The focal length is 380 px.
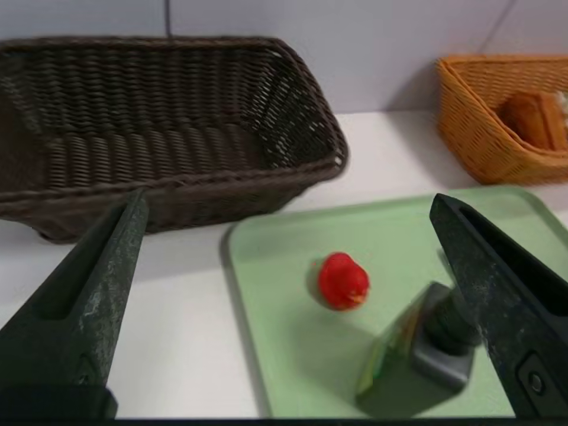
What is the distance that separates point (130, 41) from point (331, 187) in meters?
0.257

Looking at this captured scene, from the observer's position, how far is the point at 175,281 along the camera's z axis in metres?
0.327

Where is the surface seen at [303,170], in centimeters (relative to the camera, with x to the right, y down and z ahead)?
(1.5, -3.4, 30.5)

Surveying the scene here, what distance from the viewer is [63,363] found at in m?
0.063

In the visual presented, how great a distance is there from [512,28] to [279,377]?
514 millimetres

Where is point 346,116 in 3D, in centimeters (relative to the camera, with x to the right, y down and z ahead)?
(8.5, -13.2, 53.4)

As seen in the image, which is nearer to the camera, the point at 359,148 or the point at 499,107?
the point at 359,148

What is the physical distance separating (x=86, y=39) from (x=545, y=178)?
0.534m

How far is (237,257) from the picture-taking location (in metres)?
0.347

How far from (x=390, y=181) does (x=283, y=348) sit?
25.0 centimetres

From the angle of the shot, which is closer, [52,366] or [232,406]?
[52,366]

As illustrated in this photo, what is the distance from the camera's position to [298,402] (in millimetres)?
284

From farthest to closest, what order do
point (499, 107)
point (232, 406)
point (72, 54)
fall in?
point (499, 107)
point (72, 54)
point (232, 406)

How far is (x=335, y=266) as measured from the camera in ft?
1.109

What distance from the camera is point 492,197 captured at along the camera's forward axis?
0.475 m

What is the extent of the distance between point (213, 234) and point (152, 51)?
18.8 cm

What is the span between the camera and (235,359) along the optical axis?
296 millimetres

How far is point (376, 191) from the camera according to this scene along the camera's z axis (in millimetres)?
449

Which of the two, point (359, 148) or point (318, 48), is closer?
point (318, 48)

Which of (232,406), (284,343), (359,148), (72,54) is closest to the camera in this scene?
(232,406)

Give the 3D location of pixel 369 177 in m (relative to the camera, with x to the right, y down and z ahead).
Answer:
(0.101, -0.042, 0.463)

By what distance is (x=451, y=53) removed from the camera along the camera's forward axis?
0.508 metres

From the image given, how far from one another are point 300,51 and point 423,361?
0.349 m
